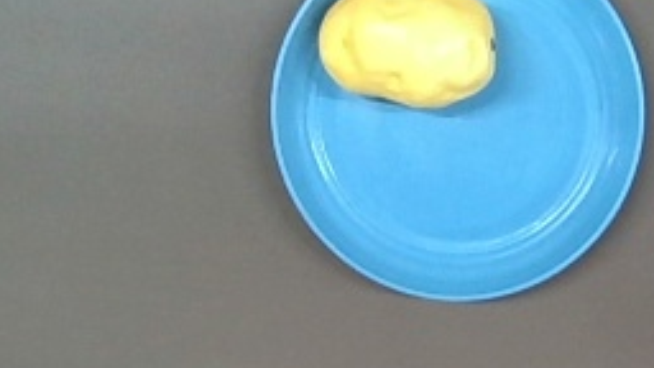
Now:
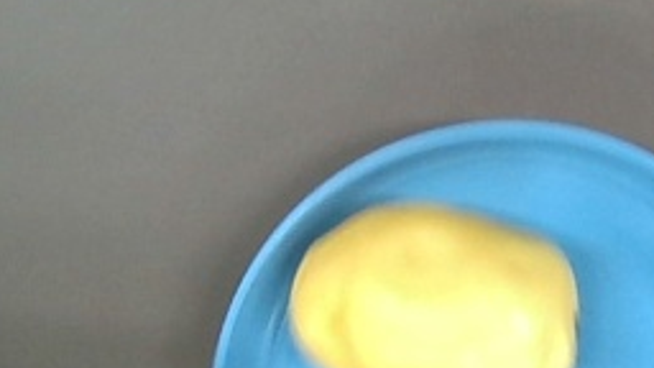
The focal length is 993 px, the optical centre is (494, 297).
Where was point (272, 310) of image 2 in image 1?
[307, 53]
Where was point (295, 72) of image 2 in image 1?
out of view
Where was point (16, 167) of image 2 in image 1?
out of view
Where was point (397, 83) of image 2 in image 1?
out of view
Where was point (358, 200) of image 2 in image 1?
out of view
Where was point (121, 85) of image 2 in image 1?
out of view
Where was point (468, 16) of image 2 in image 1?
out of view
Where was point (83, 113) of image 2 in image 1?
out of view
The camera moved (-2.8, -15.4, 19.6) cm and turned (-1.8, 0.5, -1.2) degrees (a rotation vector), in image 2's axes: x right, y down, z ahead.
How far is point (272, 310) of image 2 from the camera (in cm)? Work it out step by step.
In image 1: (307, 53)
Lens distortion: small
With the camera's turn undone = (307, 53) rotated by (1.8, -0.5, 1.2) degrees = (302, 15)
Shift in y = 15 - 310 = -295 px
Pixels from centre = 15 - 297 = -282 px
Depth = (focal length * move down - pixels from centre * move ahead) / shift = (993 * (-15.4) - (-282) * 19.6) / (-295) = (-15292.2 - (-5527.2)) / (-295) = -9765 / (-295) = 33.1 cm
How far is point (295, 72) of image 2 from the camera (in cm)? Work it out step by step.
In image 1: out of view, so can't triangulate
Depth by eye ~ 32.3 cm
